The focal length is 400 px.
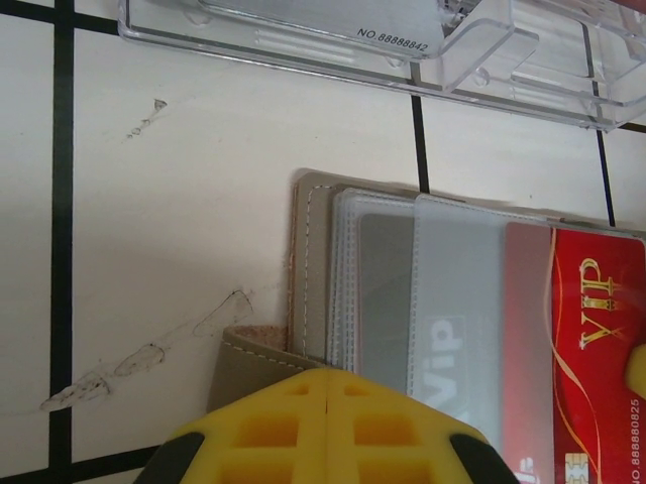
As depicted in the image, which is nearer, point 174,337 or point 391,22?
point 174,337

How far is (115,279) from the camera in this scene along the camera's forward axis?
8.9 centimetres

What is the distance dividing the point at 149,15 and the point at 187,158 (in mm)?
37

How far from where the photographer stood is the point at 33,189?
0.084m

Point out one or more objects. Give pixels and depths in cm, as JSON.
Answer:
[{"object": "red card", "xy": [596, 343], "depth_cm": 12.8}, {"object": "silver Vip card", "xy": [456, 303], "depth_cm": 11.4}]

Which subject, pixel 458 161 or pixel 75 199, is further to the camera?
pixel 458 161

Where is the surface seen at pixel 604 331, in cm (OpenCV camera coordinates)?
(9.2, 2.8, 12.9)

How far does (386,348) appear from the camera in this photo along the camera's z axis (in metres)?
0.103

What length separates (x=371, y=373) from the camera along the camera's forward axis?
0.330 feet

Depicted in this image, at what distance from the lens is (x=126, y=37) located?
96 mm

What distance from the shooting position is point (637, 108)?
18.6cm

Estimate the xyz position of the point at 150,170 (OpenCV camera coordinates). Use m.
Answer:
(-0.041, -0.018, 0.095)

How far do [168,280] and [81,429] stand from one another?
35 mm

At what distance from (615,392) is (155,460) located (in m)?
0.140

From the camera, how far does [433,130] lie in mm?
133

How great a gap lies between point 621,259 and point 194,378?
5.51 inches

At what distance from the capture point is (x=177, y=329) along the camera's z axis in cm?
9.3

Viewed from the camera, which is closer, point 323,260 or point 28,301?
point 28,301
